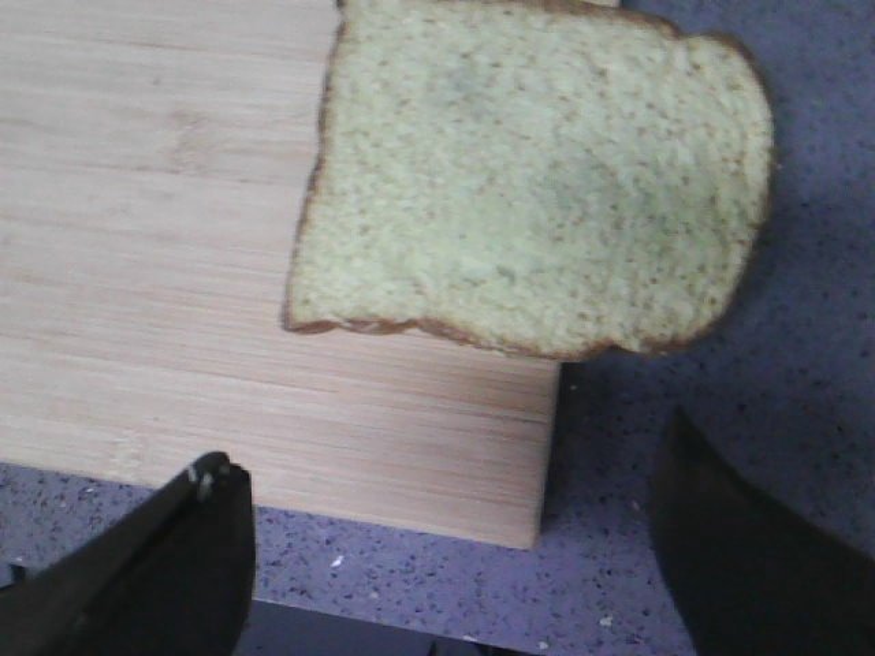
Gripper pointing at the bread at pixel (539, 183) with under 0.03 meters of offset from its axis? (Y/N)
N
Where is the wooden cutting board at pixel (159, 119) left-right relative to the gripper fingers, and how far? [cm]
Best guess: 10.3 centimeters to the left.
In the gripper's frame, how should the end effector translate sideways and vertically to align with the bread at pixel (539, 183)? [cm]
The gripper should go 2.9 centimeters to the right and 3.5 centimeters up.
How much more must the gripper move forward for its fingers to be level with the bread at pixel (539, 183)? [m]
It's 0.112 meters.
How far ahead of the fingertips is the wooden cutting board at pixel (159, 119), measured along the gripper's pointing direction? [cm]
15.6 centimeters from the fingertips.
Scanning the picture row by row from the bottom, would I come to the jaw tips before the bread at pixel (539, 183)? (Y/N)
Y.
